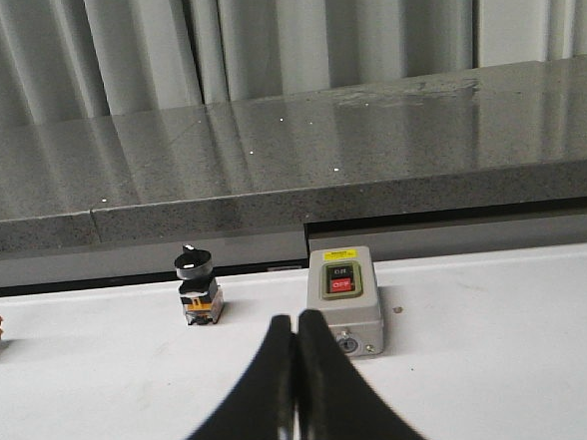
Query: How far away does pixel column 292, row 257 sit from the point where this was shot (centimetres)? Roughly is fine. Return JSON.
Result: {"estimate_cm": 55}
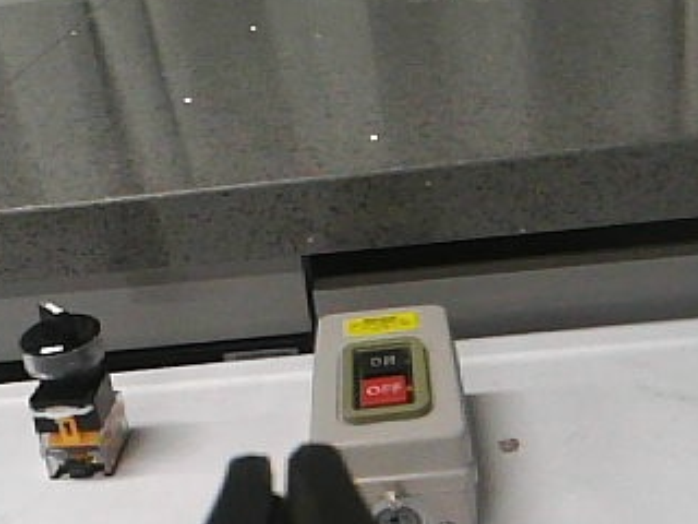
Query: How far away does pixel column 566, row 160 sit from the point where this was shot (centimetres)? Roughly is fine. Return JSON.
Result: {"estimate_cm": 49}
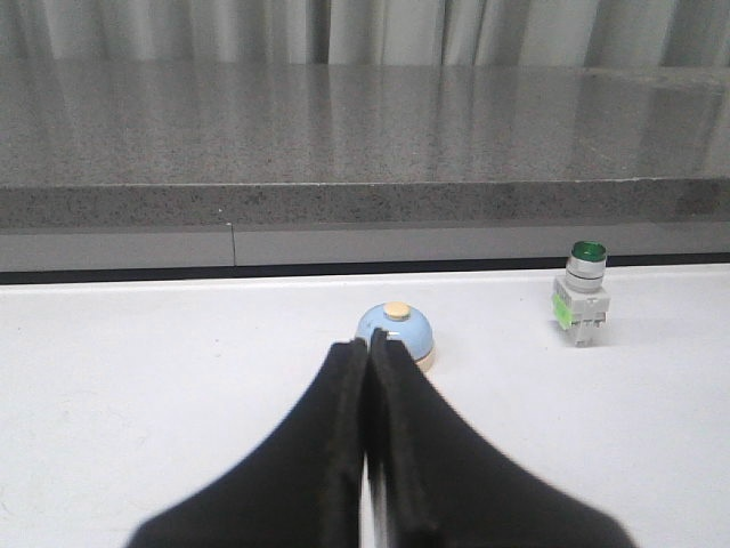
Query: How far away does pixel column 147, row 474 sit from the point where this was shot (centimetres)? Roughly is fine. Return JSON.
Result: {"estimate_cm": 34}
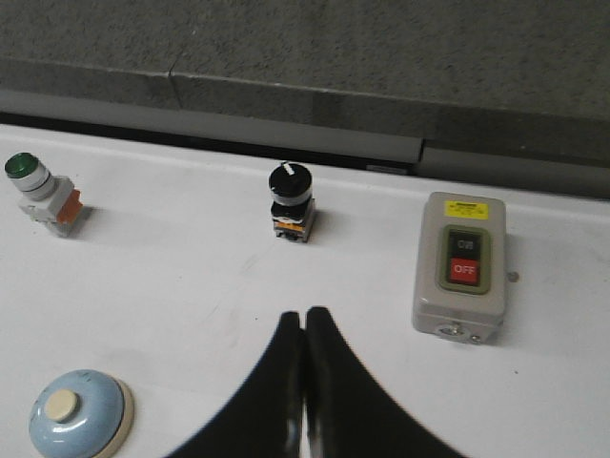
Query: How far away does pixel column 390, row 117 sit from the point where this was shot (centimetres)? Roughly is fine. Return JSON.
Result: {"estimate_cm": 39}
